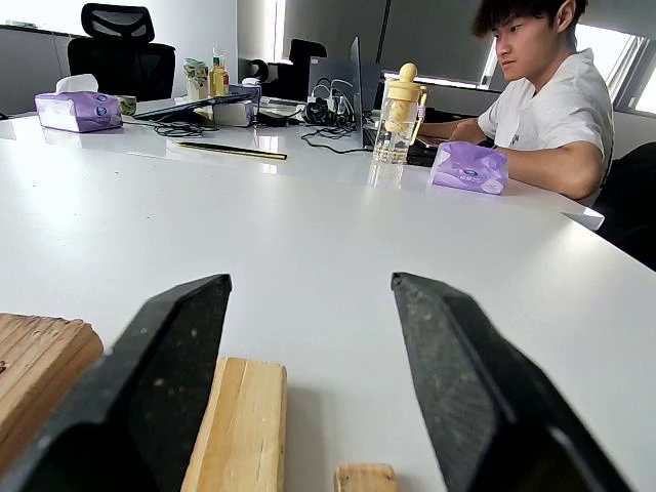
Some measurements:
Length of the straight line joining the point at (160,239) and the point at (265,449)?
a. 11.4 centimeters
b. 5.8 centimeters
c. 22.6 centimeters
c. 22.6 centimeters

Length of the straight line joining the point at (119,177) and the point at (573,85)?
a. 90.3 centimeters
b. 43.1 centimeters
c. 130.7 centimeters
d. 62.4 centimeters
a. 90.3 centimeters

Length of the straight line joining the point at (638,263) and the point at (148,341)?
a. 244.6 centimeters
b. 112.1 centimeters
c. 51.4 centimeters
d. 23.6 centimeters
c. 51.4 centimeters

